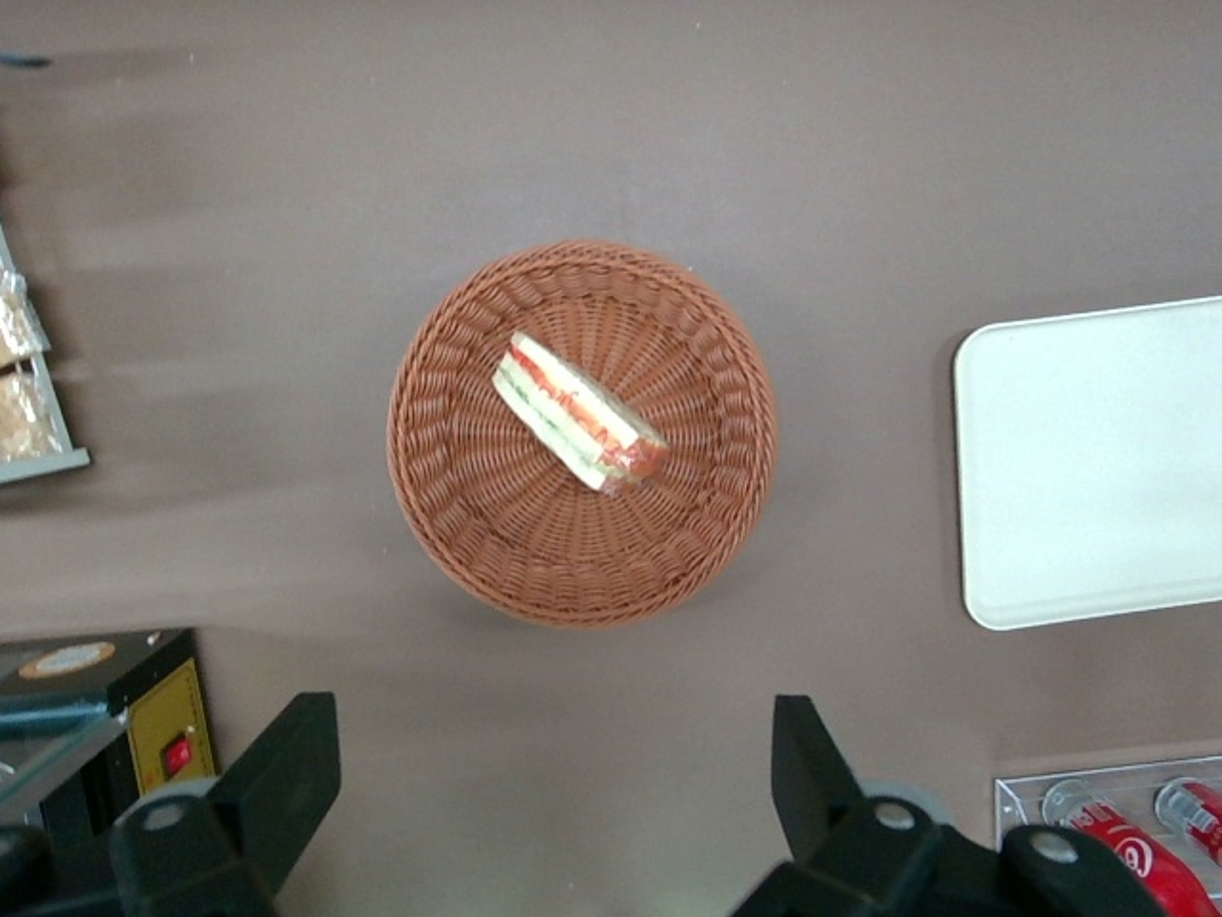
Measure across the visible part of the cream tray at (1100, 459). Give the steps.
Real size ~ 26.6 cm
Edge pixels: (1085, 314), (1100, 616)
Size in pixels = sqrt((1100 - 1085)**2 + (616 - 314)**2) = 302 px
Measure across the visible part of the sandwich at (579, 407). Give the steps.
Real size ~ 5.4 cm
Edge pixels: (548, 448), (597, 386)
Size in pixels = sqrt((597 - 548)**2 + (448 - 386)**2) = 79 px
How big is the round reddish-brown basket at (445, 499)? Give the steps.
Real size ~ 29.1 cm
Edge pixels: (445, 571), (718, 298)
Size in pixels = sqrt((718 - 445)**2 + (571 - 298)**2) = 386 px
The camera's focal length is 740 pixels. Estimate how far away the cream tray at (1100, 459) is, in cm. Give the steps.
Depth = focal length * real size / size in pixels = 740 * 26.6 / 302 = 65.2 cm
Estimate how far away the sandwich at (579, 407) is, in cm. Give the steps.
Depth = focal length * real size / size in pixels = 740 * 5.4 / 79 = 50.6 cm
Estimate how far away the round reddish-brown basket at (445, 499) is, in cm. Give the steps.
Depth = focal length * real size / size in pixels = 740 * 29.1 / 386 = 55.8 cm
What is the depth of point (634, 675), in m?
0.650
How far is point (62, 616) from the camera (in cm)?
62.2
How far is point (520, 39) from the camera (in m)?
0.565
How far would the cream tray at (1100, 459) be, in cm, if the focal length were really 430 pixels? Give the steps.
Depth = focal length * real size / size in pixels = 430 * 26.6 / 302 = 37.9 cm
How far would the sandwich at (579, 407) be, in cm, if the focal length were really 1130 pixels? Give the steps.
Depth = focal length * real size / size in pixels = 1130 * 5.4 / 79 = 77.2 cm
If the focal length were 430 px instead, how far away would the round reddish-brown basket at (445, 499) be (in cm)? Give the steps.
Depth = focal length * real size / size in pixels = 430 * 29.1 / 386 = 32.4 cm
